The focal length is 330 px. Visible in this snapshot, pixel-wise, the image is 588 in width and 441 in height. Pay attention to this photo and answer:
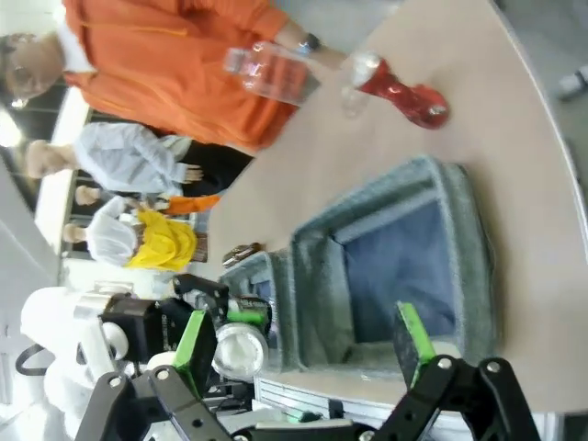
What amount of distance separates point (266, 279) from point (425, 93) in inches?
20.97

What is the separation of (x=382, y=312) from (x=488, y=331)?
18.0 centimetres

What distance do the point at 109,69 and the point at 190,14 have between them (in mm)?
215

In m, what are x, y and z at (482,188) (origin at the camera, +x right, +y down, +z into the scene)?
(0.205, -0.041, 0.322)

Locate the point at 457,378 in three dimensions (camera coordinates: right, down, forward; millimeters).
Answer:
(52, 49, 91)

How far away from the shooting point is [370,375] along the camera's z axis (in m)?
0.33

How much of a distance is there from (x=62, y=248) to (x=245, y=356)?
5889 mm

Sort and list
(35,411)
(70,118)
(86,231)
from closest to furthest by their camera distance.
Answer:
1. (86,231)
2. (35,411)
3. (70,118)

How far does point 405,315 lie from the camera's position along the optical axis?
124 mm

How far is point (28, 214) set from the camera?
3.16 metres

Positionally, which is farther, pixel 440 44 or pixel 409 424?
pixel 440 44

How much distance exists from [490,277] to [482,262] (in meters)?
0.02

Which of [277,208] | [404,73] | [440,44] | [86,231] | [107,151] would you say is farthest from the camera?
[86,231]

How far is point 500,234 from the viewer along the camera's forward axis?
300mm

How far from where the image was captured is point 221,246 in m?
1.12

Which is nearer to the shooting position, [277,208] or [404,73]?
[404,73]

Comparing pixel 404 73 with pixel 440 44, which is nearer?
pixel 440 44

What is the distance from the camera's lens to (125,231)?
2413mm

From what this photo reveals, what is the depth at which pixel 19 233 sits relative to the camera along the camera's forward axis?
287.3cm

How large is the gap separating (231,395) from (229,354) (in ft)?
8.12

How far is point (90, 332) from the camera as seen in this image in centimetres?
24.7

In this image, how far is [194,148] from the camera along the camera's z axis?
1425mm

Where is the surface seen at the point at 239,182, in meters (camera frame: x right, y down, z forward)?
(-0.171, -0.136, 1.009)
